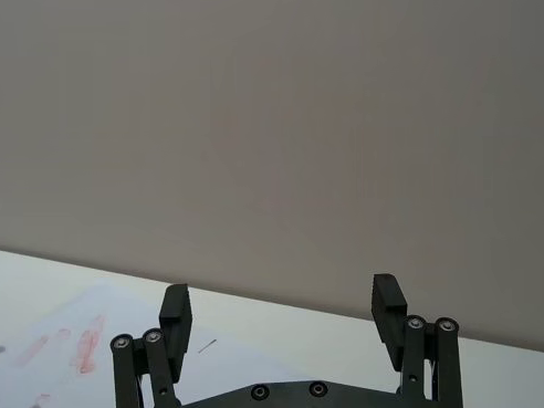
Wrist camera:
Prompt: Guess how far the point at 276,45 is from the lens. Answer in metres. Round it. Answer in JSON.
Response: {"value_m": 0.35}

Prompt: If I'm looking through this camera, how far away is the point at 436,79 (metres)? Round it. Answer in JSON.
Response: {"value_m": 0.33}

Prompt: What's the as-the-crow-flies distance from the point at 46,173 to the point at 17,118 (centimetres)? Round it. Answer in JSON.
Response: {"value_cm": 7}

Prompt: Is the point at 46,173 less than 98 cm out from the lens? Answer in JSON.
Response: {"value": true}

